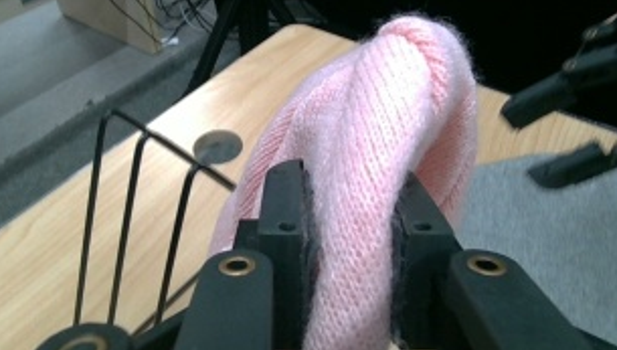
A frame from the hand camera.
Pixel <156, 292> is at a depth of 328 mm.
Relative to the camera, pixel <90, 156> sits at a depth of 1247 mm.
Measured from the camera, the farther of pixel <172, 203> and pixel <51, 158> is pixel <51, 158>.
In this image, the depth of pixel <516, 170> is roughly 411 mm.
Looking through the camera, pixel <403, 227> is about 82 mm away.
